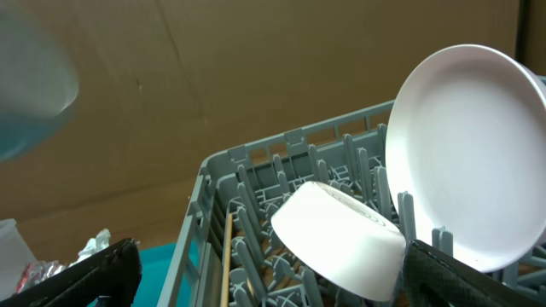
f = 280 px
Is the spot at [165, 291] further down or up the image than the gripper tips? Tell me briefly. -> The spot at [165, 291] is further down in the image.
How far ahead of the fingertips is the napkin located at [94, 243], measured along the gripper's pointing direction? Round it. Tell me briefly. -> Close to 0.22 m.
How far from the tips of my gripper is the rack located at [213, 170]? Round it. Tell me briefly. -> Around 0.35 m, I'd say.
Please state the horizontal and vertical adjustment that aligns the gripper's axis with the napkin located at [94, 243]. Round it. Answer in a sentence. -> Move 0.25 m left and 0.20 m down.
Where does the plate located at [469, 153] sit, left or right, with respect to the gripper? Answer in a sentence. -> The answer is right.
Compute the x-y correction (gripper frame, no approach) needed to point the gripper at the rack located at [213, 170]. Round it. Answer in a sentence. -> Go 0.09 m left and 0.13 m down.
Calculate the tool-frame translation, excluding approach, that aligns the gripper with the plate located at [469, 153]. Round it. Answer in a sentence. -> It's 0.17 m right and 0.03 m down.
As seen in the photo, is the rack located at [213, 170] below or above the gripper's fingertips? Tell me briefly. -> The rack located at [213, 170] appears above the gripper's fingertips in the photo.
